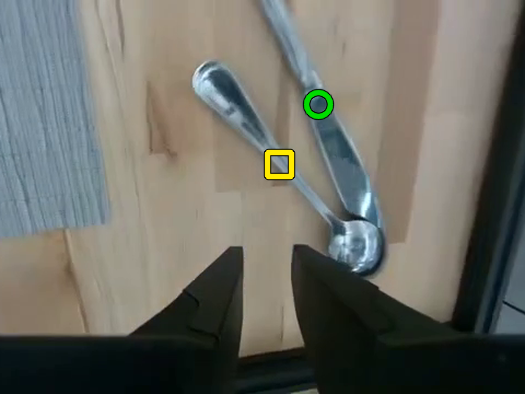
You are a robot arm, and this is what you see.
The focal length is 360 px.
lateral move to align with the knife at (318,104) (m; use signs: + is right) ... 0.04
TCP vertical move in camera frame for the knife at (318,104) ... up
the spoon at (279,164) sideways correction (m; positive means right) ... 0.02
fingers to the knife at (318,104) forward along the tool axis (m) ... 0.11
